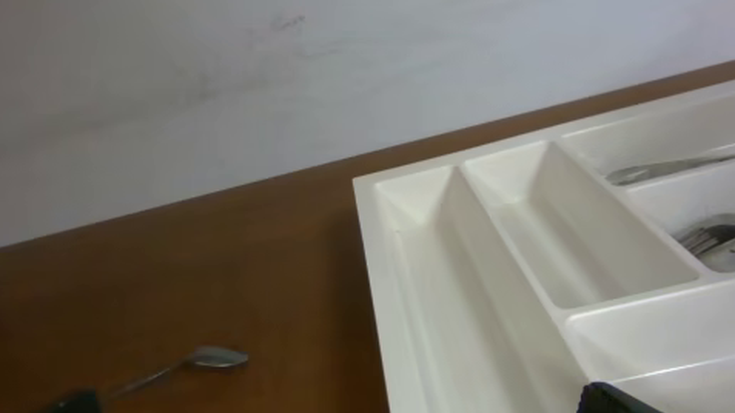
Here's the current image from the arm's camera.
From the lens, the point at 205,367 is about 35.1 centimeters away.
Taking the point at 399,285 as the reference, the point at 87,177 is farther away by 28.6 centimeters.
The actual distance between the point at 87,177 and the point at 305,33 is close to 32.1 centimeters.
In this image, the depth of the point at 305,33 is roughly 54.8 centimeters.
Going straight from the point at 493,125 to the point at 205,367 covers 42.0 centimeters.
